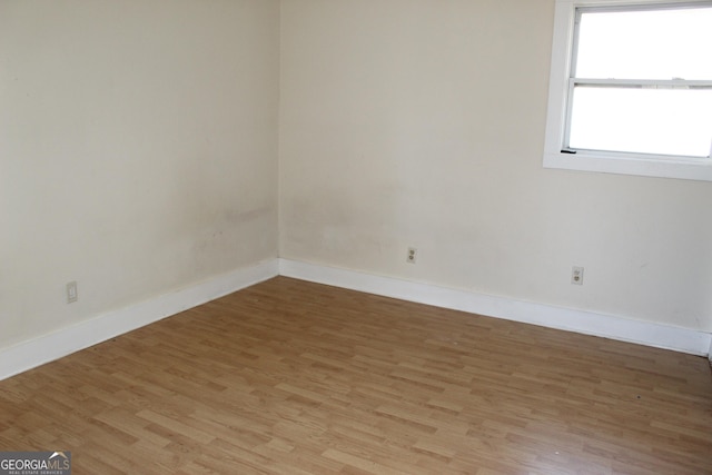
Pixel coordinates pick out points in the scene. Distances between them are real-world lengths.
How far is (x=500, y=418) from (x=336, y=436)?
804 mm

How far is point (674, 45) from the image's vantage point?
11.9 ft

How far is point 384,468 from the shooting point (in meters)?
2.44

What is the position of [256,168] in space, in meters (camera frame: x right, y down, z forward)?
(-0.79, -0.55, 4.73)

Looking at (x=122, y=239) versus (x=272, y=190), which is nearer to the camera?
(x=122, y=239)

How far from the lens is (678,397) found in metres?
3.15

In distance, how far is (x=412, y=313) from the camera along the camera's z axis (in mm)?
4285

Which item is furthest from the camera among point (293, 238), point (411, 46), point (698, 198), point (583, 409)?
point (293, 238)

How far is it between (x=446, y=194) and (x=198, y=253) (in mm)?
1834

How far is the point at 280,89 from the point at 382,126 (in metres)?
0.96

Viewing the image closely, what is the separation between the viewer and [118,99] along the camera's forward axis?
11.6 feet

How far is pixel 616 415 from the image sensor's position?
9.65ft

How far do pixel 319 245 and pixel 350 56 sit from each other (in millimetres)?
1509

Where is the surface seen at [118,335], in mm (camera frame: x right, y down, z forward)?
(-1460, 602, 3670)

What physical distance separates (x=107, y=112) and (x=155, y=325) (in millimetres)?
1363

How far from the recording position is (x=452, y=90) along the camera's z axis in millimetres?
4176

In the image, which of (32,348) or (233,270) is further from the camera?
(233,270)

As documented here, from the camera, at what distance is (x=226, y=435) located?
8.67ft

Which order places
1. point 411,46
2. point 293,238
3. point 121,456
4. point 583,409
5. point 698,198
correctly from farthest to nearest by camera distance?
point 293,238, point 411,46, point 698,198, point 583,409, point 121,456

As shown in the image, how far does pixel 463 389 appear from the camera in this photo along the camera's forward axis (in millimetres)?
3154

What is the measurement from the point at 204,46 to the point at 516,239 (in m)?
2.52

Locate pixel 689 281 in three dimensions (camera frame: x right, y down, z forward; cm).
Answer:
(205, 27, 368)

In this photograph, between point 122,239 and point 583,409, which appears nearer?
point 583,409
